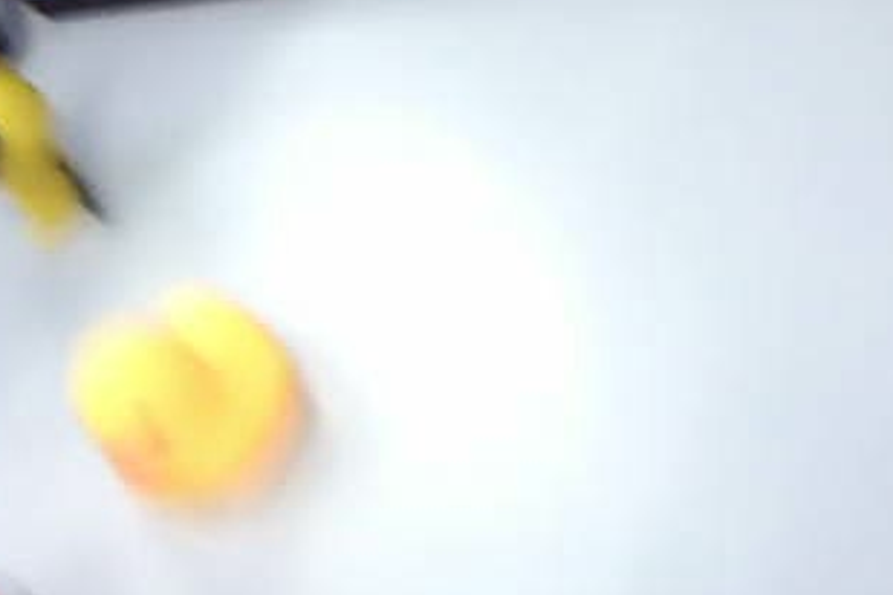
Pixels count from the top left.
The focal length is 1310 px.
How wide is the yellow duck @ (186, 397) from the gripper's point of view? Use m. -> I'd say 0.044 m.
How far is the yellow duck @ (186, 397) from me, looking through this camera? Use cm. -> It's about 27.7 cm away.
